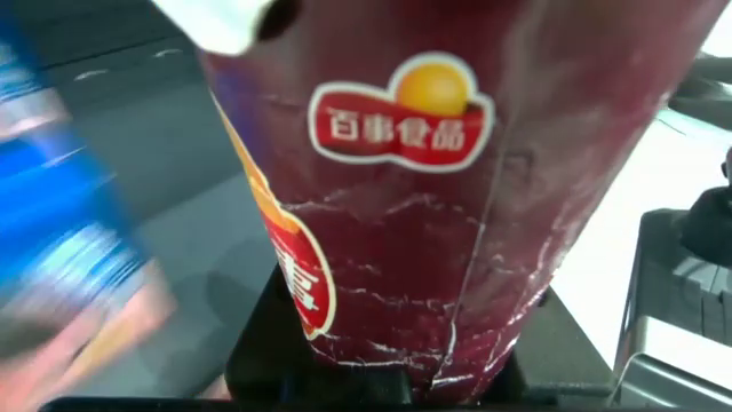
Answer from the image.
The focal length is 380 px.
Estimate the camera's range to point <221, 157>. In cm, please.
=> 35.3 centimetres.
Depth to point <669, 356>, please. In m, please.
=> 0.343 metres.
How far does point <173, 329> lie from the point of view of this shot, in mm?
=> 245 millimetres.
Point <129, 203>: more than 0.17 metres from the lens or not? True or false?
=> True.
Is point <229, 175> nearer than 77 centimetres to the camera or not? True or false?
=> True.
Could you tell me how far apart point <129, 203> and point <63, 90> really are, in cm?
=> 11.7 centimetres.
